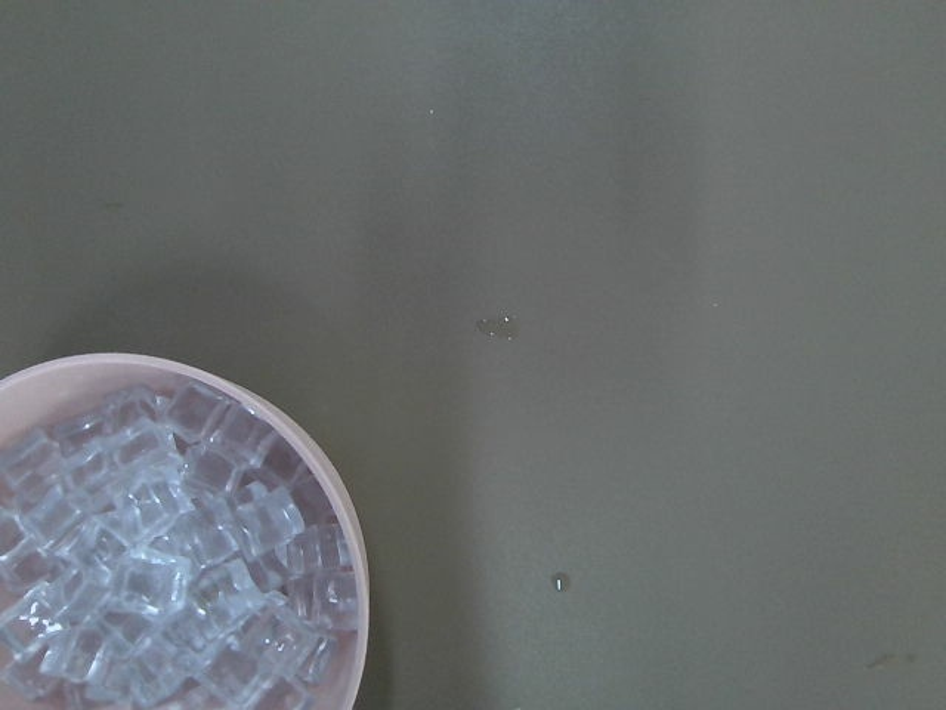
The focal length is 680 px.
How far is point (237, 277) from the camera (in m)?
0.361
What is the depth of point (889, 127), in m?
0.341
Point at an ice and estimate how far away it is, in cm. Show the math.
Position in the image: (271, 521)
Endpoints: (244, 532), (297, 509)
Size in pixels = sqrt((297 - 244)^2 + (532 - 509)^2) = 58 px
True size ≈ 2.5 cm
Distance = focal length * true size / size in pixels = 680 * 2.5 / 58 = 29.3 cm
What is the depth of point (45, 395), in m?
0.293
